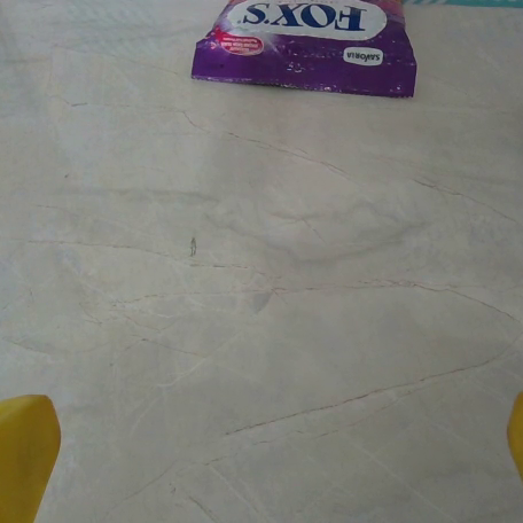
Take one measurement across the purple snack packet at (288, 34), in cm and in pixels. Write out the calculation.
Real size ~ 12.5 cm
Edges: (208, 34), (406, 34)
Size in the image = 406 - 208 = 198 px
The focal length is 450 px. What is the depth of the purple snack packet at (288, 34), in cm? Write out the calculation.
Distance from the camera = focal length * real size / size in the image = 450 * 12.5 / 198 = 28.4 cm
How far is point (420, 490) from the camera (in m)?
0.137
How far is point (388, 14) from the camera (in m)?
0.282
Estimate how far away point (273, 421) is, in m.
0.151
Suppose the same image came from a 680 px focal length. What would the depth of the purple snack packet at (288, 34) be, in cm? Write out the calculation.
Distance from the camera = focal length * real size / size in the image = 680 * 12.5 / 198 = 42.9 cm
